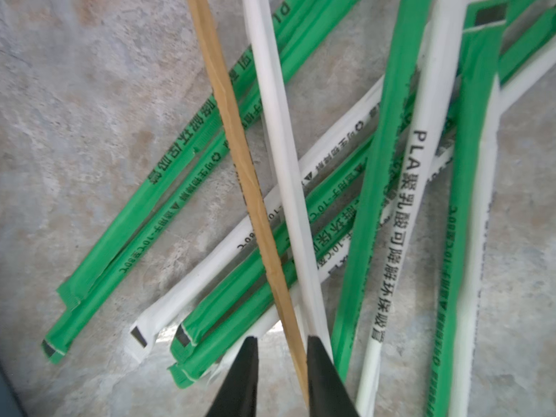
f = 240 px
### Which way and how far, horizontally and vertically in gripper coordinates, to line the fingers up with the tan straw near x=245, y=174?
1.9 centimetres to the left, 5.7 centimetres up

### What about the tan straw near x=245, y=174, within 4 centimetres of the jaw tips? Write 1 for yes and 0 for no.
0

